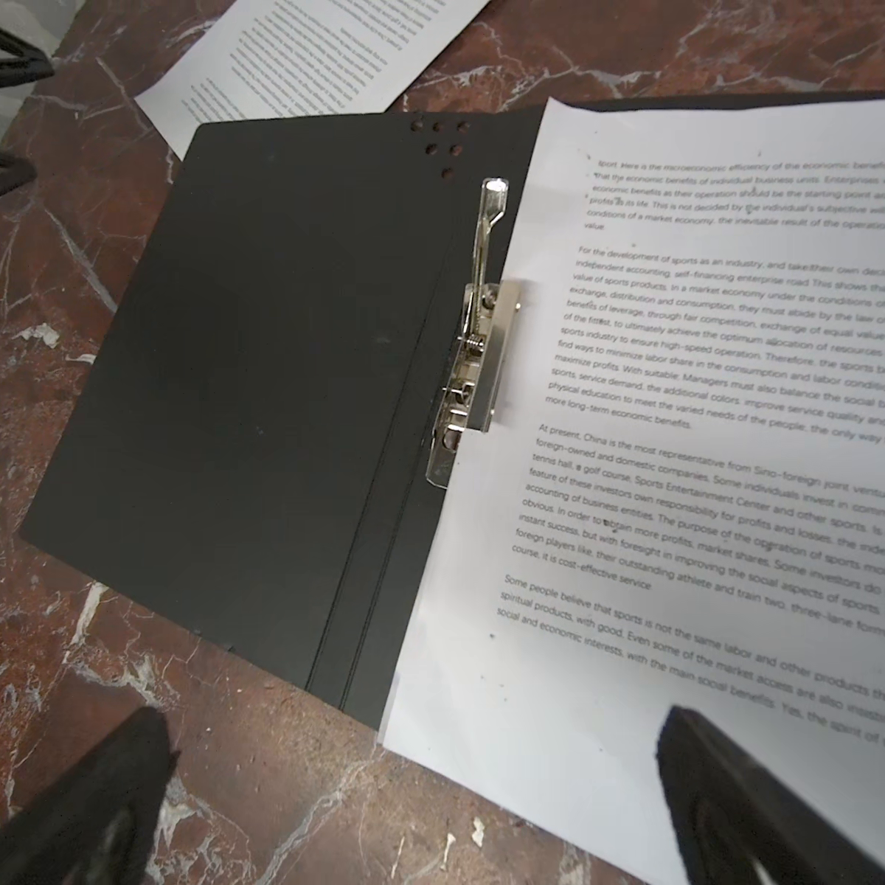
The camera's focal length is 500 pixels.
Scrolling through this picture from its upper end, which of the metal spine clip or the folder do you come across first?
the metal spine clip
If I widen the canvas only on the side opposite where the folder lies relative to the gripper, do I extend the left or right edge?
right
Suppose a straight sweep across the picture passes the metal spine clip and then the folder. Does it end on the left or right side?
left
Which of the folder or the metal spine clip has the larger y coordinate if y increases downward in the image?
the folder
